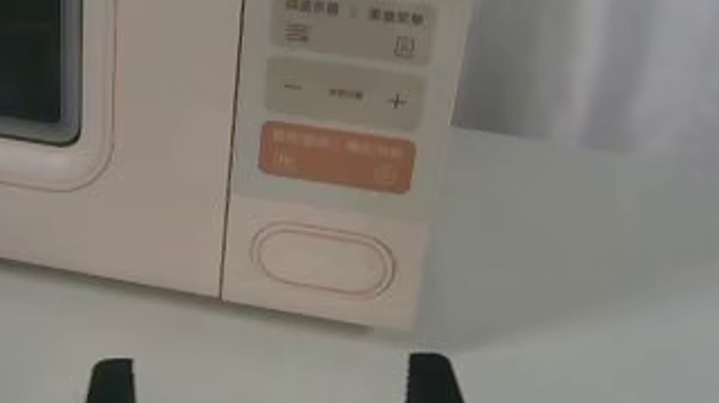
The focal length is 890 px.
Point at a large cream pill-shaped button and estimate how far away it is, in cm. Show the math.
Position in the image: (303, 256)
Edge pixels: (251, 246), (392, 271)
Span in the image = √((392 − 251)² + (271 − 246)²) = 143 px
True span ≈ 5.8 cm
Depth = focal length × true span ÷ span in the image = 890 × 5.8 ÷ 143 = 36.1 cm
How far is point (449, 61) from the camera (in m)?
0.32
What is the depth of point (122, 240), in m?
0.38
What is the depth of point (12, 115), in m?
0.37
